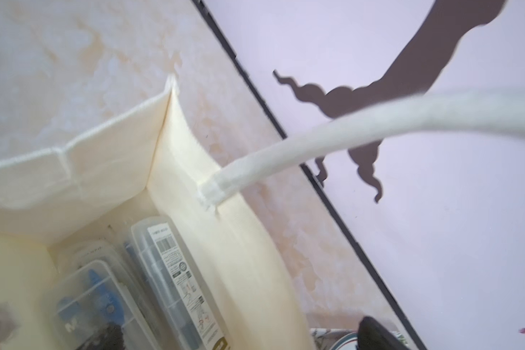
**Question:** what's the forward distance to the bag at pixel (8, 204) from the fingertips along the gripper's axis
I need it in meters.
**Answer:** Looks like 0.032 m.

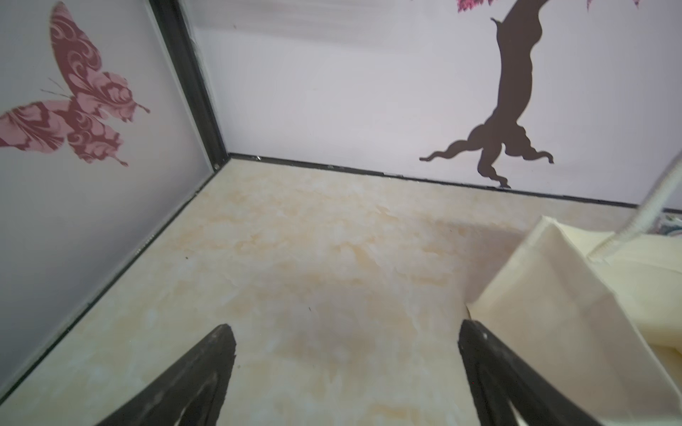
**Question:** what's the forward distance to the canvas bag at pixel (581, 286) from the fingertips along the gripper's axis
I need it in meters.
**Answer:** Looks like 0.063 m.

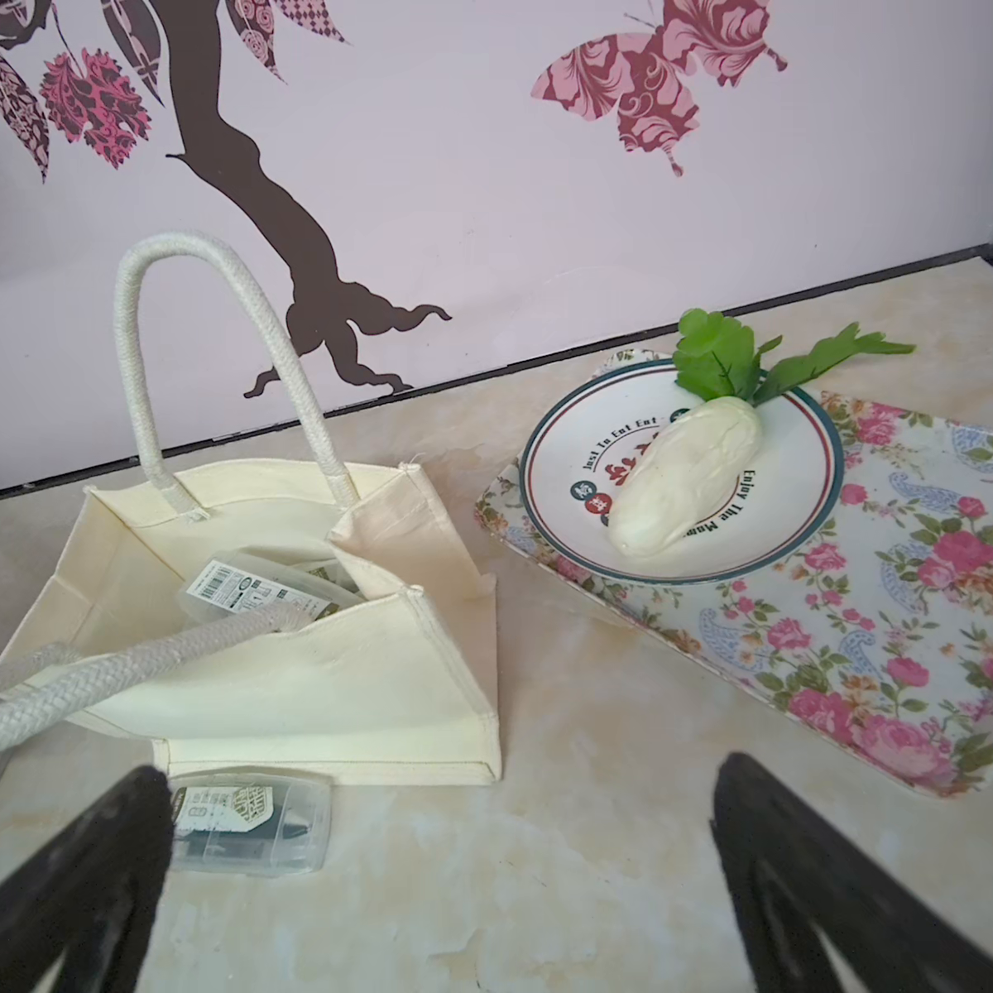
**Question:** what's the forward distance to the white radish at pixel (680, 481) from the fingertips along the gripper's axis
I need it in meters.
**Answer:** Looks like 0.235 m.

